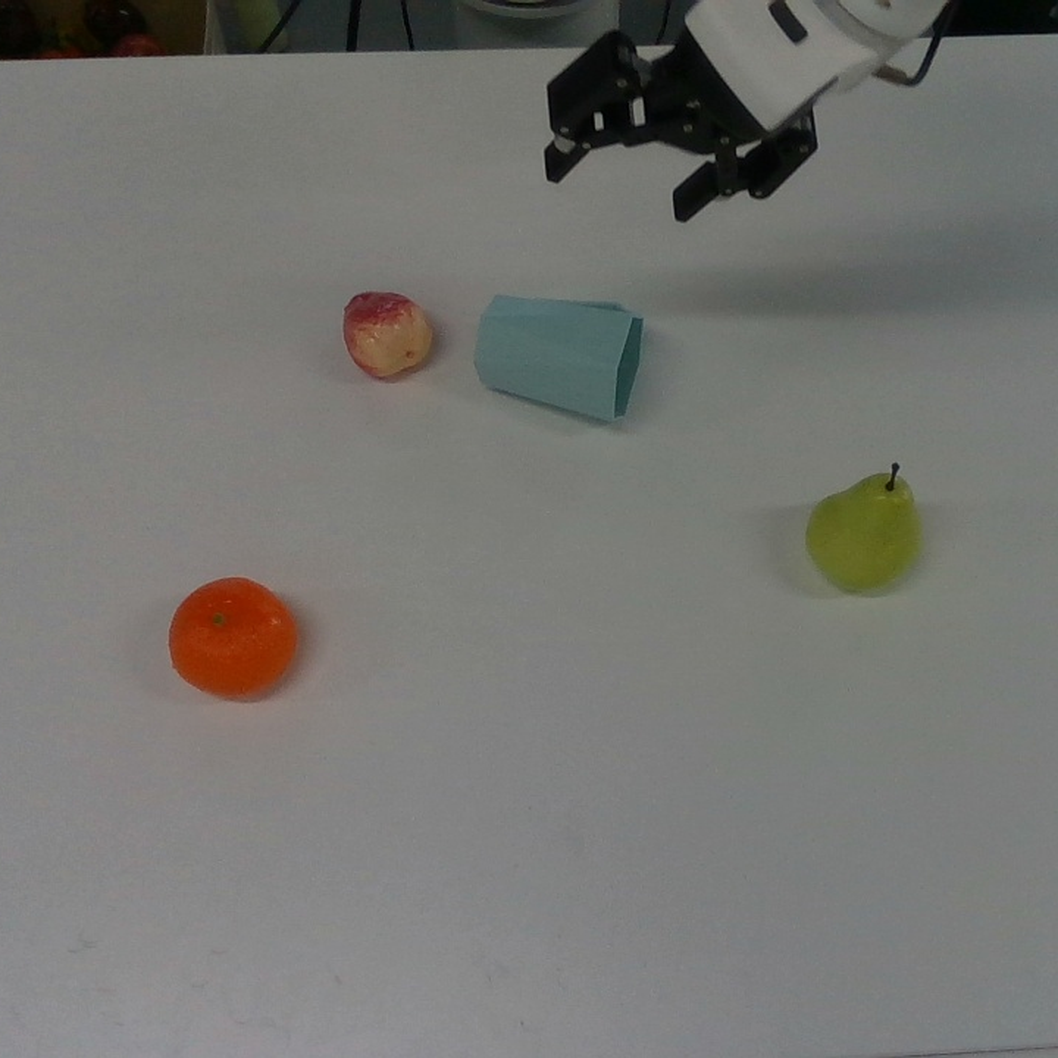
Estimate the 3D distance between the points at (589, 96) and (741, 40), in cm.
12.3
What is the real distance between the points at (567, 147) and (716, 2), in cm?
17.1
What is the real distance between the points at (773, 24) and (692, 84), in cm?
8.8
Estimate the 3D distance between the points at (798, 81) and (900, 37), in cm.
6.1
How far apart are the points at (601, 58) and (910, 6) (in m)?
0.166
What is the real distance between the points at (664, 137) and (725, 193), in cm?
7.4
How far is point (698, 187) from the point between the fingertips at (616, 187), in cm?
5.0
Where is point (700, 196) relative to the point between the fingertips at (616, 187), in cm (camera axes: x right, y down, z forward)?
5.0, 0.5, 0.1
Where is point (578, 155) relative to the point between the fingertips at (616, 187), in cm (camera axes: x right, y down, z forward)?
-2.1, -0.5, -5.1
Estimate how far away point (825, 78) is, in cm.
60.3
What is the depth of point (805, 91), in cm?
59.8
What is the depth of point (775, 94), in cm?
59.3
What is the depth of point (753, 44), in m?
0.587
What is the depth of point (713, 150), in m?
0.741
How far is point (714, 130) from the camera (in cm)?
72.3
